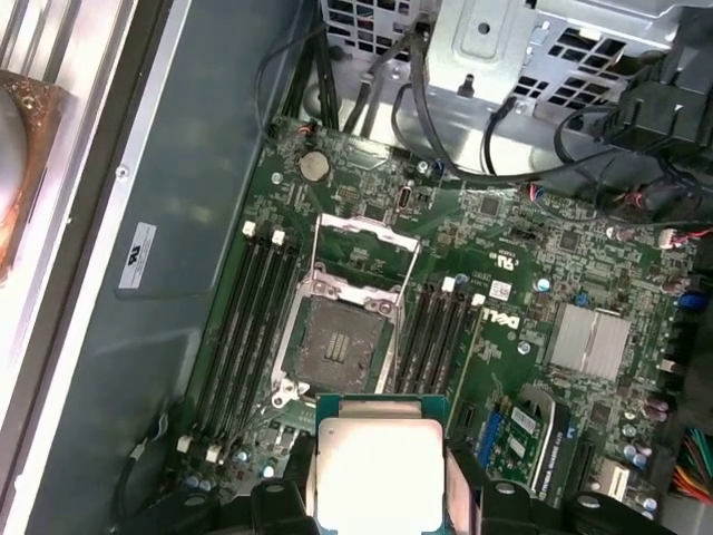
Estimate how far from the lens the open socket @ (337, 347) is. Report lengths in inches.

Around 11.8 in.

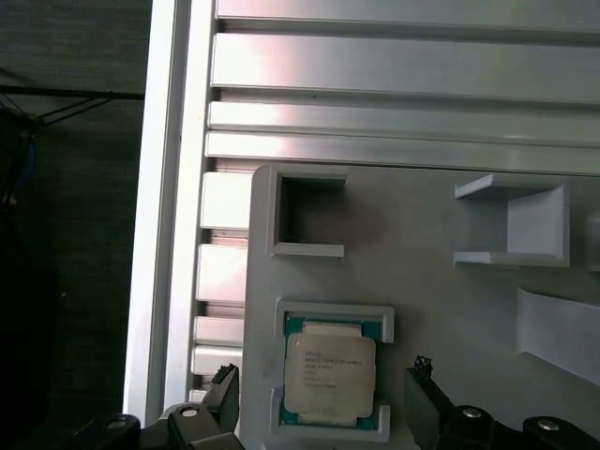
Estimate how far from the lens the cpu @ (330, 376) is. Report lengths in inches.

Around 7.0 in.

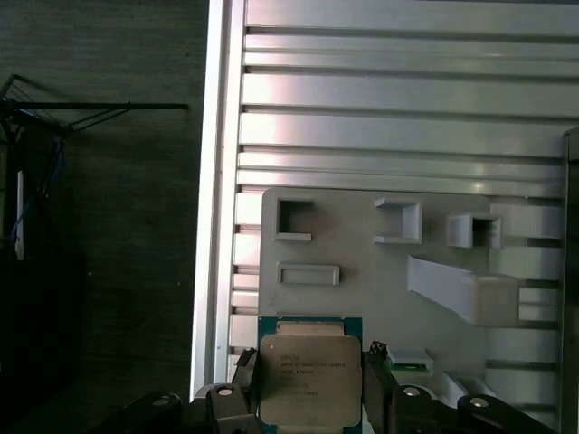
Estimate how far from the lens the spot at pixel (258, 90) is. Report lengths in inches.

Around 14.0 in.

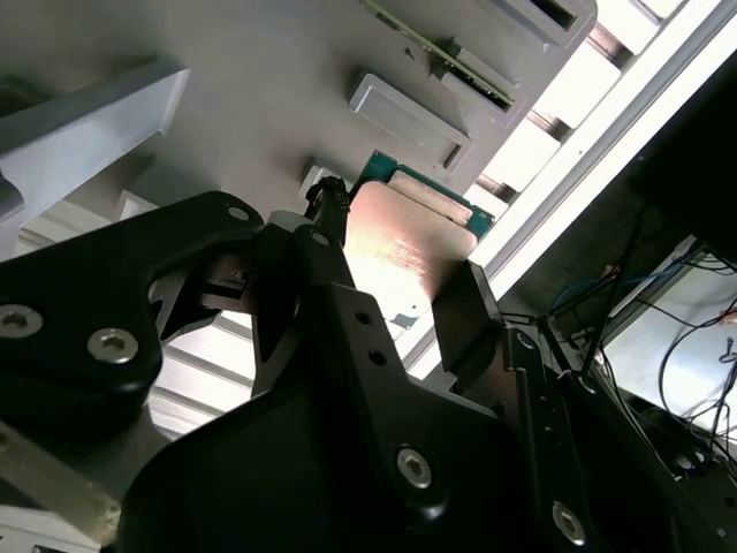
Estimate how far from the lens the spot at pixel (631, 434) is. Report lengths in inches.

Around 4.0 in.

